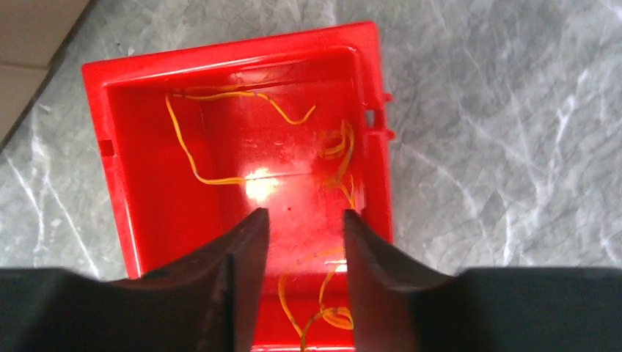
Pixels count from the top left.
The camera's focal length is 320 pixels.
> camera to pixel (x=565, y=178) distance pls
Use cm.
~18.8 centimeters
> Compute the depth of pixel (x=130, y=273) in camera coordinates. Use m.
~0.143 meters
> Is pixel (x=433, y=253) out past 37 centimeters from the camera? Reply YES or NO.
NO
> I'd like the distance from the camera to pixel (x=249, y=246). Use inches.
~4.0 inches
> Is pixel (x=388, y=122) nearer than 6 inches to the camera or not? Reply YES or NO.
NO
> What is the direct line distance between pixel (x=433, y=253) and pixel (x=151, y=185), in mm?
~170 millimeters
